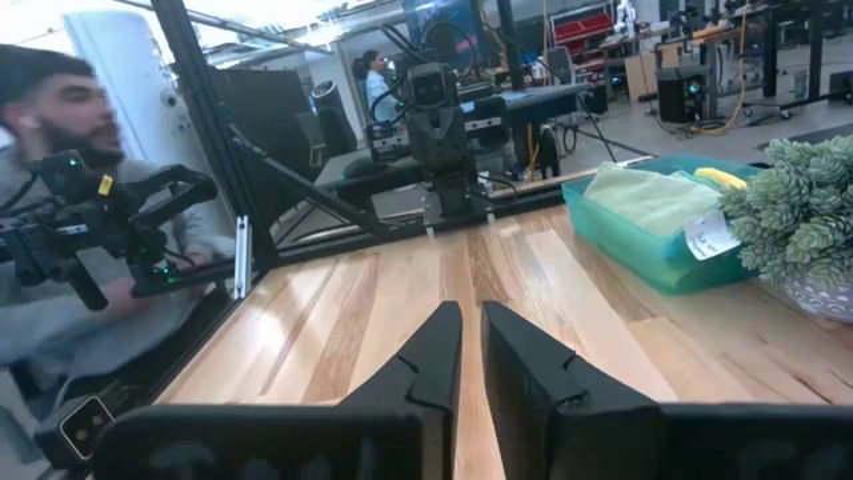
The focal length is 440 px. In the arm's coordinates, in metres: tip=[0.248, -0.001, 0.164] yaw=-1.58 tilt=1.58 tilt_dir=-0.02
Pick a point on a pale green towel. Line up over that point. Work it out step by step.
Pale green towel: pixel (647, 198)
Spot straight below the gripper: below the image
Error right in the image ≈ 0.215 m
Error up in the image ≈ 0.366 m
Image right, in the arm's axes = (cos(yaw), sin(yaw)) = (cos(-1.58), sin(-1.58)) = (-0.009, -1.000)
Image up, in the arm's axes = (-sin(yaw), cos(yaw)) = (1.000, -0.009)
Move = error right × image right + error up × image up = 0.215 × (-0.009, -1.000) + 0.366 × (1.000, -0.009) = (0.364, -0.218) m
Target = tip + move = (0.248, -0.001) + (0.364, -0.218) = (0.612, -0.219) m
Distance to move = √(0.364² + (-0.218)²) = 0.424 m
Lined up before the move (within 0.02 m)? 0.424 ≥ 0.02, so no
